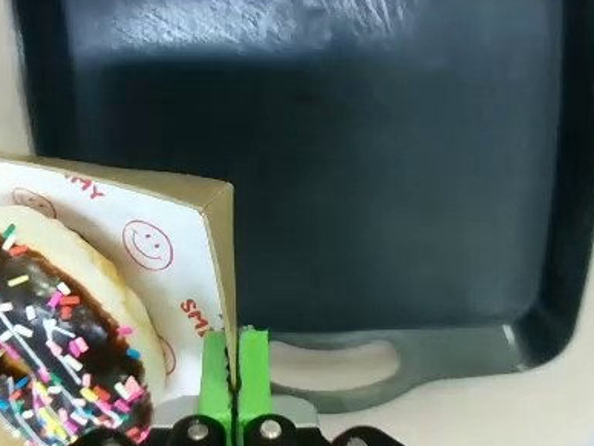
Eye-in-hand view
Measured from the camera, the box at pixel (178, 249) is 143 millimeters away.
Looking through the camera, the sprinkled dark purple donut at pixel (32, 333) is about 136 millimeters away.
The image puts point (418, 3) at a depth of 245 millimeters.
Point (403, 11) is at a depth of 246 millimeters.
Point (401, 232) lies at roughly 291 millimeters from the camera.
Measured point to point, the sprinkled dark purple donut at pixel (32, 333) and the box at pixel (178, 249) are 47 millimeters apart.
